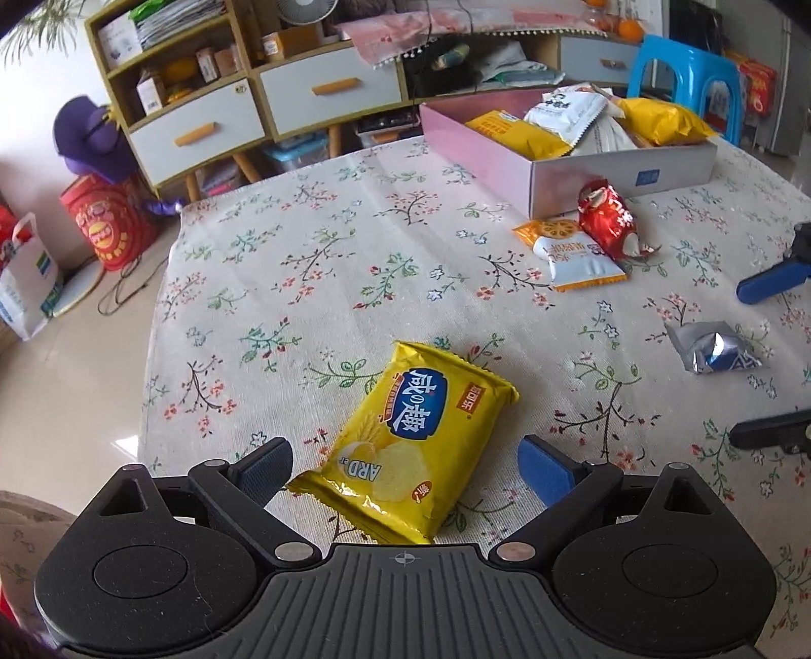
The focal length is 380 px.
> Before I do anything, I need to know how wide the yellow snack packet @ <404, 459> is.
5.4 centimeters.
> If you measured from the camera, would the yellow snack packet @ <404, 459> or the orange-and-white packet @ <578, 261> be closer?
The yellow snack packet.
